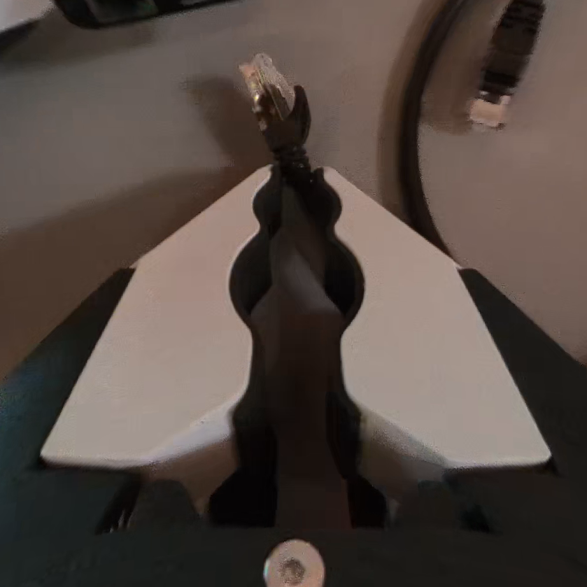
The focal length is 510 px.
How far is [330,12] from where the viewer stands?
0.167 metres

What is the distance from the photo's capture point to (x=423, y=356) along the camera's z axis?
80 millimetres

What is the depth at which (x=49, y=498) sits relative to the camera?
6.5 centimetres

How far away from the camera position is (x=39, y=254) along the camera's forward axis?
0.585 ft

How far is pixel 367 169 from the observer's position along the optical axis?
0.507 feet

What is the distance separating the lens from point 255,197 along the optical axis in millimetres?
116

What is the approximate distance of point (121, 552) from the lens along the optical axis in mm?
56

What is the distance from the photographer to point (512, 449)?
0.069 meters

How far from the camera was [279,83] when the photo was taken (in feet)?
0.475
